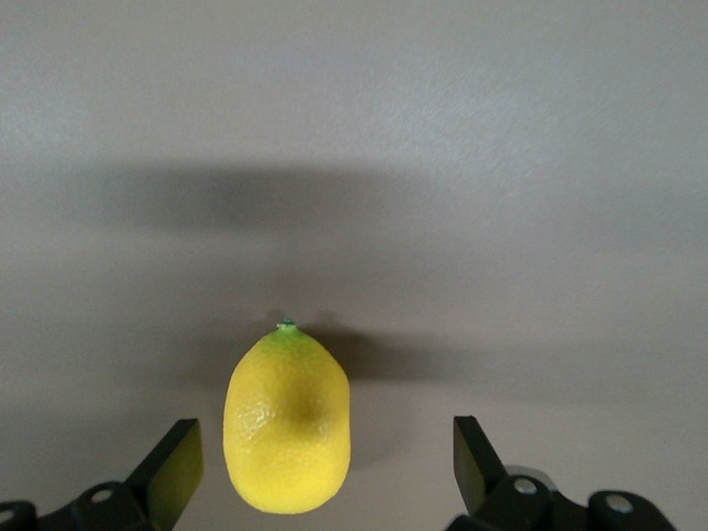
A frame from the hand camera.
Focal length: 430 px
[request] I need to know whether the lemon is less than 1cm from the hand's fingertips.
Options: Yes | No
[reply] No
